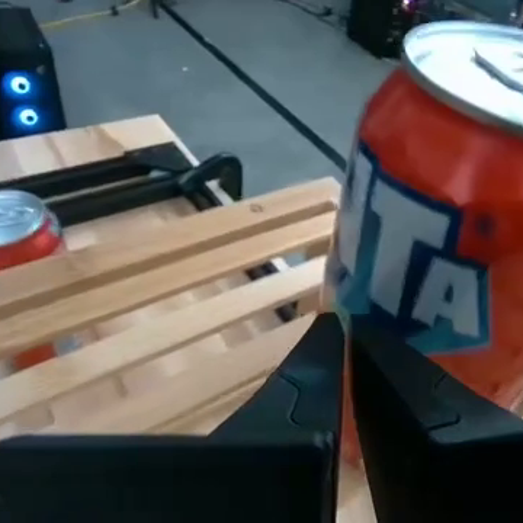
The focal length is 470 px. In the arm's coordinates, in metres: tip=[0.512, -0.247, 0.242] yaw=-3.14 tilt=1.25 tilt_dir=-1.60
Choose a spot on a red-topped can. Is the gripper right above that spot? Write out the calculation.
Red-topped can: at (0, 231)
Spot straight below the gripper: (321, 477)
Gap right in the picture ≈ -0.190 m
Gap up in the picture ≈ 0.156 m
Picture right, in the arm's axes = (cos(yaw), sin(yaw)) = (cos(-3.14), sin(-3.14)) = (-1.000, -0.002)
Picture up, in the arm's axes = (-sin(yaw), cos(yaw)) = (0.002, -1.000)
Move = gap right × picture right + gap up × picture up = -0.190 × (-1.000, -0.002) + 0.156 × (0.002, -1.000) = (0.190, -0.156) m
New position = tip + move = (0.512, -0.247) + (0.190, -0.156) = (0.702, -0.403) m
Distance to move = √(0.190² + (-0.156)²) = 0.246 m
Lined up (within 0.02 m)? 0.246 ≥ 0.02, so no
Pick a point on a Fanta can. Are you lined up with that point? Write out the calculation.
Fanta can: at (503, 218)
Spot straight below the gripper: (321, 477)
Gap right in the picture ≈ 0.022 m
Gap up in the picture ≈ 0.001 m
Picture right, in the arm's axes = (cos(yaw), sin(yaw)) = (cos(-3.14), sin(-3.14)) = (-1.000, -0.002)
Picture up, in the arm's axes = (-sin(yaw), cos(yaw)) = (0.002, -1.000)
Move = gap right × picture right + gap up × picture up = 0.022 × (-1.000, -0.002) + 0.001 × (0.002, -1.000) = (-0.022, -0.001) m
New position = tip + move = (0.512, -0.247) + (-0.022, -0.001) = (0.490, -0.248) m
Distance to move = √((-0.022)² + (-0.001)²) = 0.022 m
Lined up (within 0.02 m)? 0.022 ≥ 0.02, so no
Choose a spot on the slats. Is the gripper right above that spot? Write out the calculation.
Slats: at (109, 314)
Spot straight below the gripper: (321, 477)
Gap right in the picture ≈ -0.087 m
Gap up in the picture ≈ 0.060 m
Picture right, in the arm's axes = (cos(yaw), sin(yaw)) = (cos(-3.14), sin(-3.14)) = (-1.000, -0.002)
Picture up, in the arm's axes = (-sin(yaw), cos(yaw)) = (0.002, -1.000)
Move = gap right × picture right + gap up × picture up = -0.087 × (-1.000, -0.002) + 0.060 × (0.002, -1.000) = (0.087, -0.060) m
New position = tip + move = (0.512, -0.247) + (0.087, -0.060) = (0.599, -0.307) m
Distance to move = √(0.087² + (-0.060)²) = 0.106 m
Lined up (within 0.02 m)? 0.106 ≥ 0.02, so no
